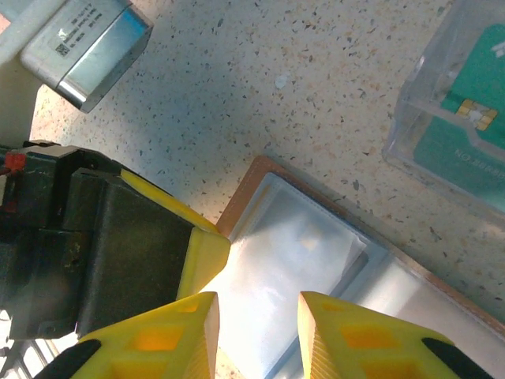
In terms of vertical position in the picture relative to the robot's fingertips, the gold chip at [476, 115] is further up.
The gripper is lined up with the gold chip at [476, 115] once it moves 0.075 metres to the right and 0.049 metres up.
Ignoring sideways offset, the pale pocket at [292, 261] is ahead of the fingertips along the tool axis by 0.053 metres.
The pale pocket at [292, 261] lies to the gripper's right.
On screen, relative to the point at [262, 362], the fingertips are higher.
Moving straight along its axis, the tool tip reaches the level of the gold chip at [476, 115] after 0.039 metres.
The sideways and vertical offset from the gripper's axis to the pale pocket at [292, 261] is 0.017 metres to the right and 0.025 metres down.
